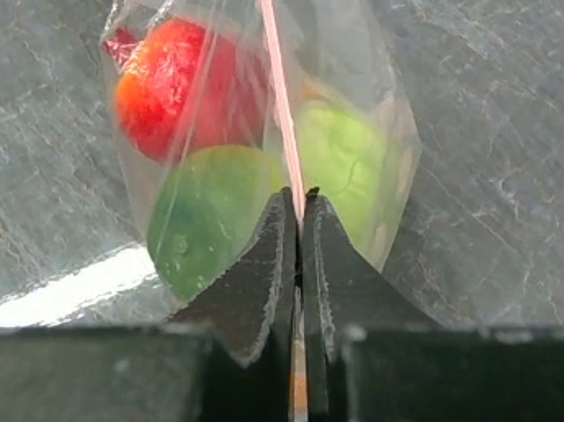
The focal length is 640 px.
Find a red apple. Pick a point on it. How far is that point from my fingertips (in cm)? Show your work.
Where the fingertips would meet: pixel (302, 215), depth ≈ 14.9 cm
Red apple: pixel (192, 92), depth ≈ 29.7 cm
Ahead = object depth - fingertip depth = 29.7 - 14.9 = 14.8 cm
Right of the fingertips ≈ -5.3 cm
Down from the fingertips ≈ -3.6 cm
Straight-line distance = √(ahead² + right² + down²) = √(14.8² + (-5.3)² + (-3.6)²) = 16.1 cm
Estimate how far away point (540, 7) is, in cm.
56.4
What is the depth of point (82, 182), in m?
0.447
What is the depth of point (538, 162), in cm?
49.1
